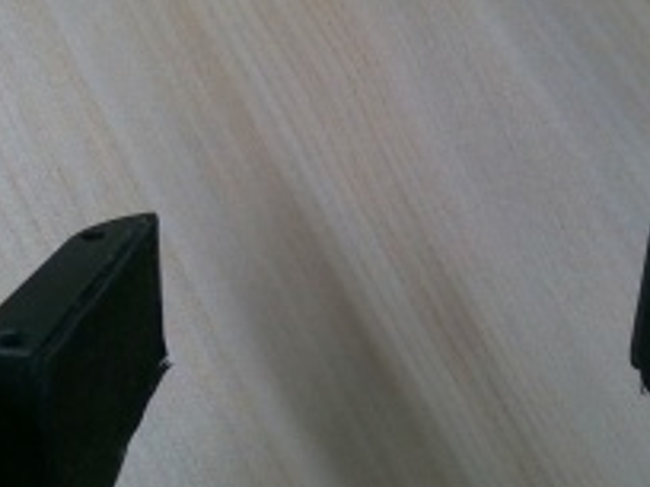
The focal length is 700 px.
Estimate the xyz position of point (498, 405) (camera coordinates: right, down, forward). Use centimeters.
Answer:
(3.7, 3.4, 14.9)

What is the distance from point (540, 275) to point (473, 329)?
0.019m

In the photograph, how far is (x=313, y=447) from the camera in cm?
14.8

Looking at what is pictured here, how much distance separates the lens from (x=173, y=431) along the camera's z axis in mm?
148

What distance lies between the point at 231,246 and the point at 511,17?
8.1 centimetres

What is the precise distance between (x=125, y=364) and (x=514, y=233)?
9.4 cm

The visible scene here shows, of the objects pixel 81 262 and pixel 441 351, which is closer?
pixel 81 262

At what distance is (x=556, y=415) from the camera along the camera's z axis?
0.150 m

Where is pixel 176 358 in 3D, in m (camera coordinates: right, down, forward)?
(-0.031, 0.024, 0.149)

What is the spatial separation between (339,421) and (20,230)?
0.261 ft

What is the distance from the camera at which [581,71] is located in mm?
153

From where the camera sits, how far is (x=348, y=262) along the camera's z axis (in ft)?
0.493

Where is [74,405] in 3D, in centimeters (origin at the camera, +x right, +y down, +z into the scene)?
(-2.6, 1.7, 7.2)

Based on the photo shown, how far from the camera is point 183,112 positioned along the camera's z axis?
151 mm

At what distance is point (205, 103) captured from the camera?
0.151 m

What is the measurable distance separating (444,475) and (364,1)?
10.5cm

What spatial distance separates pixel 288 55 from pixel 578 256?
0.078 metres

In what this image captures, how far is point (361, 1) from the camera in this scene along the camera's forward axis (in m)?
0.153

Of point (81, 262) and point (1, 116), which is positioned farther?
point (1, 116)

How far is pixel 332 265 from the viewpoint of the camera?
0.150 m

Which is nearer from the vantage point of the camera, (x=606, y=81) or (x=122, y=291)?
(x=122, y=291)
